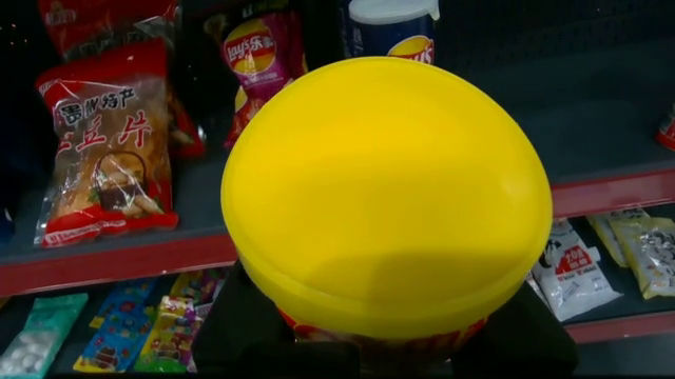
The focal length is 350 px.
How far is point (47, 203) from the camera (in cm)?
42.7
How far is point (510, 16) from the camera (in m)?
0.54
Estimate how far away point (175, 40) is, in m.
0.50
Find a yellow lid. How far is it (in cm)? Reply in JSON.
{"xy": [362, 191], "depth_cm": 6.8}
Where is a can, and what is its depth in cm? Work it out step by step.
Location: (392, 22)
Opposite edges: (352, 32), (432, 32)
Size in the image = 432 − 352 = 80 px
Physical size ≈ 6.2 cm
Depth = focal length × physical size ÷ size in the image = 350 × 6.2 ÷ 80 = 27.1 cm
